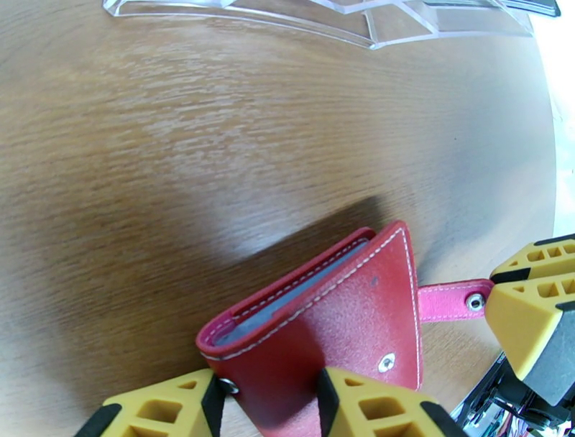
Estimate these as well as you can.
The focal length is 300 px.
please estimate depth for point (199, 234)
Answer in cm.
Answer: approx. 7.9 centimetres
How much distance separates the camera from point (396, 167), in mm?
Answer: approx. 107 millimetres
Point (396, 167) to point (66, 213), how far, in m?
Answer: approx. 0.110 metres
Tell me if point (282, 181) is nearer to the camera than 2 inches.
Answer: no
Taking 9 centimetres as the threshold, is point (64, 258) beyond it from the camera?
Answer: no
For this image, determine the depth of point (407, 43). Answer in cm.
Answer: approx. 10.2 centimetres
